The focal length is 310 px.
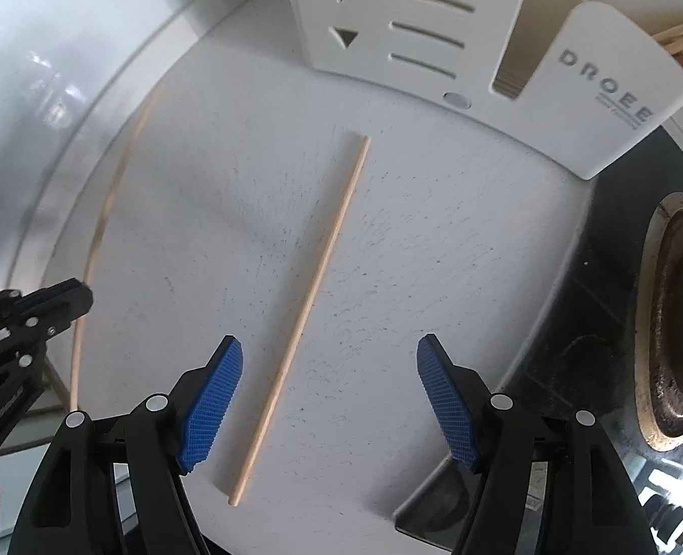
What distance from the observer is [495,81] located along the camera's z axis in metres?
0.12

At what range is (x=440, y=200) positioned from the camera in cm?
15.9

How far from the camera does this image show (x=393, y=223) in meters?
0.16

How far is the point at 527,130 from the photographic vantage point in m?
0.14

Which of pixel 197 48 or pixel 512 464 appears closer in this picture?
pixel 512 464

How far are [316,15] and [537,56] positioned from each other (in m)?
0.12

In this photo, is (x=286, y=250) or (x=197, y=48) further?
(x=197, y=48)

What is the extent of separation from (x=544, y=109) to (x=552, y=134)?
0.02 metres

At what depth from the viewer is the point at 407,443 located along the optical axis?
0.483ft

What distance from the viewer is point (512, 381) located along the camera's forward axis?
14.2cm

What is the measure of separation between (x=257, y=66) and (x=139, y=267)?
16.6 cm

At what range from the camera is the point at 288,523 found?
0.15 metres

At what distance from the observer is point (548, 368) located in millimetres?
138

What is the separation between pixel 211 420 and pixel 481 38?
0.603ft

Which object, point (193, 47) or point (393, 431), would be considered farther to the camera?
point (193, 47)

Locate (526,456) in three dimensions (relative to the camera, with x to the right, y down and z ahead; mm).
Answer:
(42, 41, 52)

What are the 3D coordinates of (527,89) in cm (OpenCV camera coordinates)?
(9.7, -9.5, 11.5)

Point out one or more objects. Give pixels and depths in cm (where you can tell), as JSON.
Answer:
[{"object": "held chopstick", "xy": [103, 218]}, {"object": "utensil holder", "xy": [415, 32], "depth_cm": 11.4}]
